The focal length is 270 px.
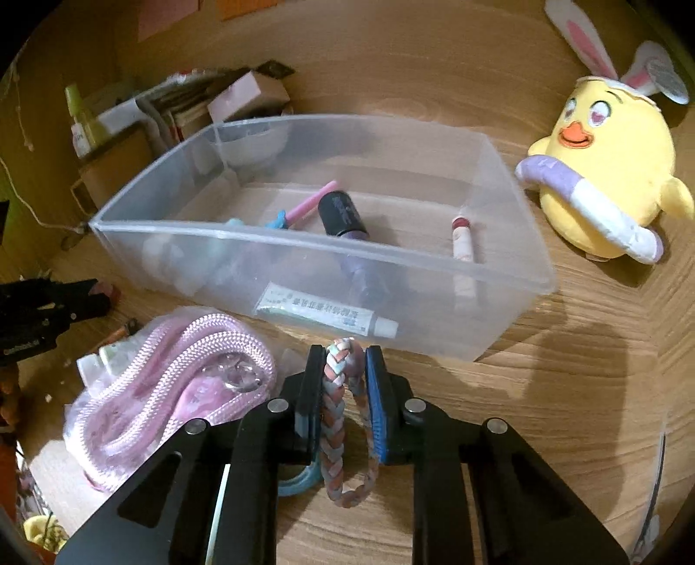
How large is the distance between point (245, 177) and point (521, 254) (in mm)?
265

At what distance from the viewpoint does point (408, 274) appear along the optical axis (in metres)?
0.090

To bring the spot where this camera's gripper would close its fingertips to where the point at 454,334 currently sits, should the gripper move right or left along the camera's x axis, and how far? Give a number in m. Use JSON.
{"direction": "right", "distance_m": 0.051}

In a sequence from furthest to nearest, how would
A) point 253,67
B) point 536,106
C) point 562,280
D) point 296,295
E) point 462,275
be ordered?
1. point 253,67
2. point 536,106
3. point 562,280
4. point 296,295
5. point 462,275

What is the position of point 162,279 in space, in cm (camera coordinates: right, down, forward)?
(-12.5, -0.7, 15.6)

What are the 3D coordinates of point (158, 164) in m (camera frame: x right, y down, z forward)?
(-0.150, -0.101, 0.164)

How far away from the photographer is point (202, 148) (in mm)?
208

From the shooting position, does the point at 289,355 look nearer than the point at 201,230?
No

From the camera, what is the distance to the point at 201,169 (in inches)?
8.57

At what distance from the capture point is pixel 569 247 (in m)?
0.188

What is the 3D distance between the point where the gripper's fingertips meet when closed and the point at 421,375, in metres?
0.042

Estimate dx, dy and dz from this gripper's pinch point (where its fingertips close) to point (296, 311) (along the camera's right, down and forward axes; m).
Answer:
(-0.025, -0.025, 0.009)

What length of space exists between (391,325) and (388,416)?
57 millimetres

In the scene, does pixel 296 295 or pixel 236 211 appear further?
pixel 236 211

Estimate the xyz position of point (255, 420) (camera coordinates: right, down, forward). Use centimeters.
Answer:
(-2.4, 3.7, 6.7)

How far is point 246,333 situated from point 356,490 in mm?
91

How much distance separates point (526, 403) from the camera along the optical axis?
114 millimetres

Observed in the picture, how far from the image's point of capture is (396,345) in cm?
13.9

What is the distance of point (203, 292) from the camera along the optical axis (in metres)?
0.152

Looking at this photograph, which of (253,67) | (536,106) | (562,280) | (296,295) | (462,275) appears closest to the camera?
(462,275)

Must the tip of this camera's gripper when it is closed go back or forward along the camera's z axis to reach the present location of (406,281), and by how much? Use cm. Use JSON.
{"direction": "back", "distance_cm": 3.6}

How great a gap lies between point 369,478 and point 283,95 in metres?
0.367

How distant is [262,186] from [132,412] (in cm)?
24.0

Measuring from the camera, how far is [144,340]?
0.368ft

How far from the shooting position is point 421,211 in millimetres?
221

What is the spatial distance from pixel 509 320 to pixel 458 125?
264 mm
